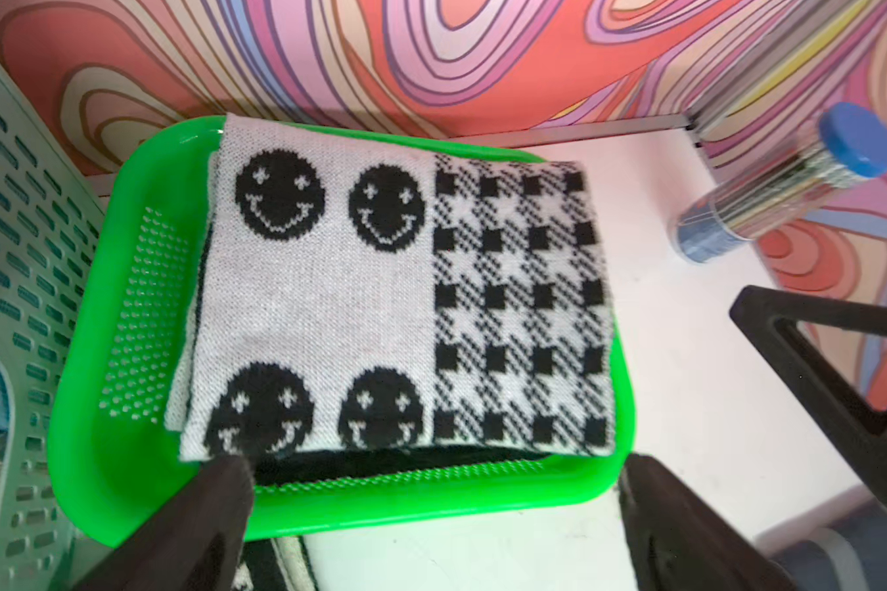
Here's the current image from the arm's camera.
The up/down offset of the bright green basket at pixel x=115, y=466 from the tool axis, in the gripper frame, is 5.5 inches down.
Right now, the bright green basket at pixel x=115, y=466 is 9.9 inches from the gripper tips.
